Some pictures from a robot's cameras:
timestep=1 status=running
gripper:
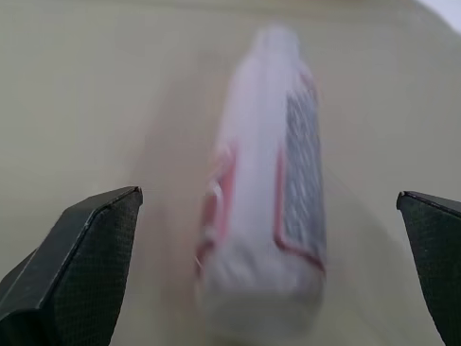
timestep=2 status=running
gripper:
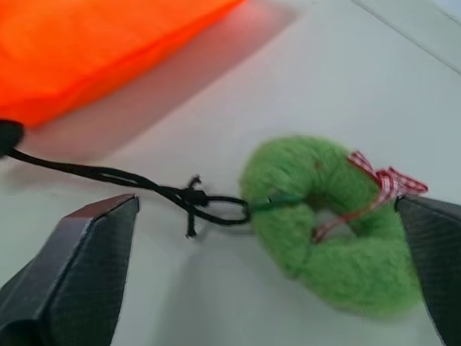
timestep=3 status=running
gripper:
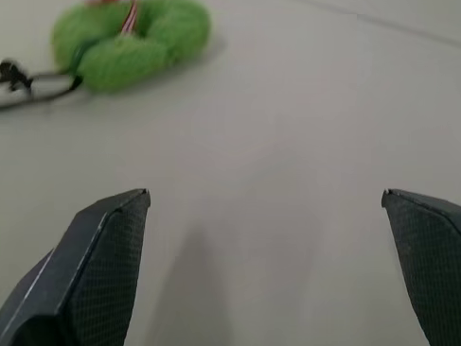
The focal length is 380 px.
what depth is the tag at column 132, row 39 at 17.5 cm
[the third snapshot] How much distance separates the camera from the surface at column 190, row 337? 10.4 cm
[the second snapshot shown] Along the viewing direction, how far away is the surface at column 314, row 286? 12.5 cm
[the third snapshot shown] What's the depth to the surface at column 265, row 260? 12.4 cm
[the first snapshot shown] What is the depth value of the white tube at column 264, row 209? 9.2 cm
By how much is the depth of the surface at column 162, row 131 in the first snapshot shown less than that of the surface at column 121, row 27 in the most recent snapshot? 3.5 cm
